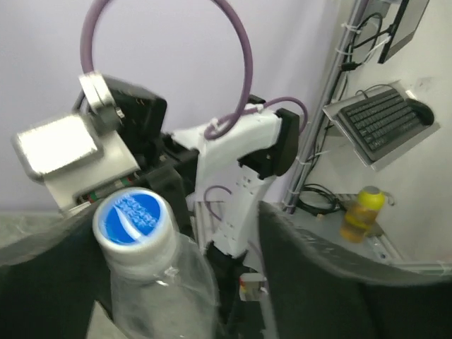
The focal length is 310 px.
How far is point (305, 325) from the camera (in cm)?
8.8
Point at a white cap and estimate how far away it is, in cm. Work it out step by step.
Pixel: (135, 232)
Edges: (117, 191), (158, 274)
Size in the image = sqrt((158 - 117)^2 + (274 - 191)^2) = 93 px
Real size ≈ 3.8 cm
Distance = focal length * real size / size in the image = 310 * 3.8 / 93 = 12.7 cm
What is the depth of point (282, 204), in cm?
98.3
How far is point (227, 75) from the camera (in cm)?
73.7
